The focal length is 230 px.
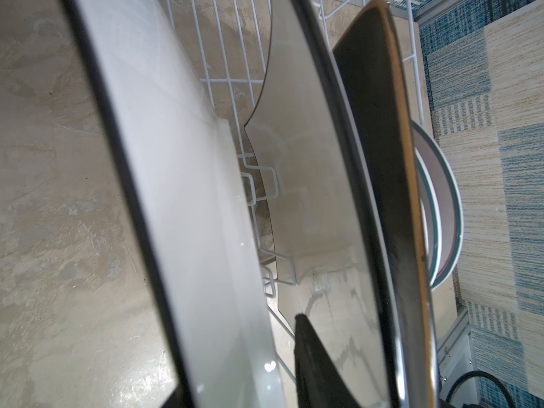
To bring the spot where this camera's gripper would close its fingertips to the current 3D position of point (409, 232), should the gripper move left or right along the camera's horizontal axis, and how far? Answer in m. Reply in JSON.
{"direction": "right", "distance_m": 0.066}

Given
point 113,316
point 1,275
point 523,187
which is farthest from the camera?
point 523,187

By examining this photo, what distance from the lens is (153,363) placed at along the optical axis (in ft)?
0.75

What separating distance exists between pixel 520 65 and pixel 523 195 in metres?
0.25

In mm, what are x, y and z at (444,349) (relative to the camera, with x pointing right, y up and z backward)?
(422, -333, -589)

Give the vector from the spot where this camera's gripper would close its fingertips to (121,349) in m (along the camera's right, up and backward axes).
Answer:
(-0.138, -0.081, -0.119)

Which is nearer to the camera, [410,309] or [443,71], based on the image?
[410,309]

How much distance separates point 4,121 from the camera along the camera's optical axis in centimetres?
17.0

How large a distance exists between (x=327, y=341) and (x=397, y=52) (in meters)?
0.13

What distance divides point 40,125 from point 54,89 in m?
0.03

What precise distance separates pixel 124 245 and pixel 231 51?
24.3 centimetres

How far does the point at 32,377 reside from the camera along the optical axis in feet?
0.59

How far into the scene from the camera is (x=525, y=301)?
56.6 centimetres

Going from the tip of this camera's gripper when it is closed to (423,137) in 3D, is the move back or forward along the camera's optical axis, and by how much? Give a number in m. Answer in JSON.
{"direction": "forward", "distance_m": 0.092}

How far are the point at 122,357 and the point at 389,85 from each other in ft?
0.95

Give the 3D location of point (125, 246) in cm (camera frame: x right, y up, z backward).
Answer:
(-14.2, -3.8, -21.6)

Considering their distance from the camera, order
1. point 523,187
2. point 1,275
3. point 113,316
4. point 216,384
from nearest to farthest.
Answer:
point 216,384 < point 1,275 < point 113,316 < point 523,187

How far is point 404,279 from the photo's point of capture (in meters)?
0.11

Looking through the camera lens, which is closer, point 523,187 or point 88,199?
point 88,199

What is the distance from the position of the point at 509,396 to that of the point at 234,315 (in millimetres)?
876

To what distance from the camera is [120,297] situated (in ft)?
0.70

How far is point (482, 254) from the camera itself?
1.997ft

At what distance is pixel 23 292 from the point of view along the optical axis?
0.18m

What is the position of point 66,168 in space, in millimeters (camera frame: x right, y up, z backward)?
(-181, 29, -191)

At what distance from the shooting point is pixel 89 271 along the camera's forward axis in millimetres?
200

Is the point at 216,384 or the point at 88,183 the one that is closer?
the point at 216,384

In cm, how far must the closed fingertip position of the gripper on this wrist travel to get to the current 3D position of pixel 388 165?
8.9
